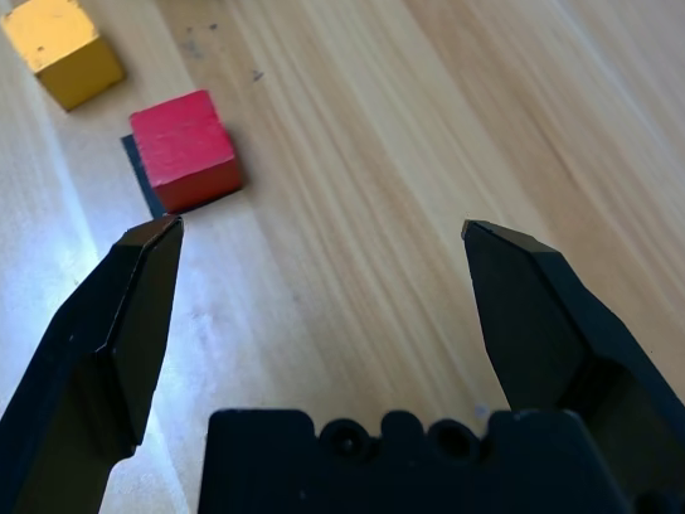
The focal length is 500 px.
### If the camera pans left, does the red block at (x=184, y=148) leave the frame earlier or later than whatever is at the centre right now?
later

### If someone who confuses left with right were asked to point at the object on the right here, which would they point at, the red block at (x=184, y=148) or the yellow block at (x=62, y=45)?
the yellow block

